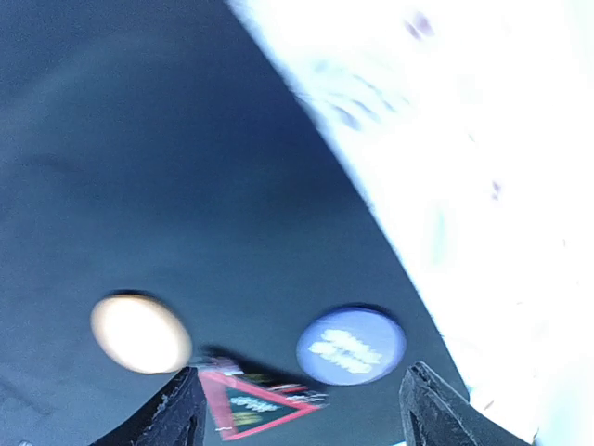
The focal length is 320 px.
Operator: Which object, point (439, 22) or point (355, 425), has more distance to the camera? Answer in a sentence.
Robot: Point (355, 425) is more distant.
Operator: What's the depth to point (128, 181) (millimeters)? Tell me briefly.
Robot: Approximately 122 millimetres.
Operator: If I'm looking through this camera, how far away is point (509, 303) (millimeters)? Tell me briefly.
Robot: Looks like 138 millimetres.
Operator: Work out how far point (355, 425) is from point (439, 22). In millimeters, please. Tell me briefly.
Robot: Best guess: 212 millimetres.
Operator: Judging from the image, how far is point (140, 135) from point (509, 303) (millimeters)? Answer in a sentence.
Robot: It's about 194 millimetres.
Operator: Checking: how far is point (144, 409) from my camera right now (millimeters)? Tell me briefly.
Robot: Around 65 millimetres.
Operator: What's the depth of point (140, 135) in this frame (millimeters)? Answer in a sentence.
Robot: It's about 116 millimetres away.
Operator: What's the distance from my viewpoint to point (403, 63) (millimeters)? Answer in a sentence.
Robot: That's 108 millimetres.
